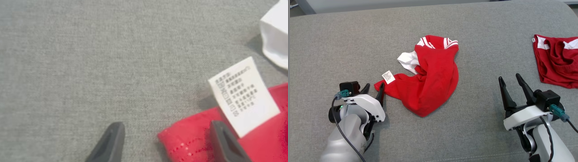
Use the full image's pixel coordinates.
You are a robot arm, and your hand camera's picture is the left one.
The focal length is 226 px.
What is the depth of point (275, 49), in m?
0.143
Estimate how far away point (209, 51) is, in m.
0.149
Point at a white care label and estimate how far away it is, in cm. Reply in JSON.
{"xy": [243, 95], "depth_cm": 10.8}
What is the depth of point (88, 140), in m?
0.102
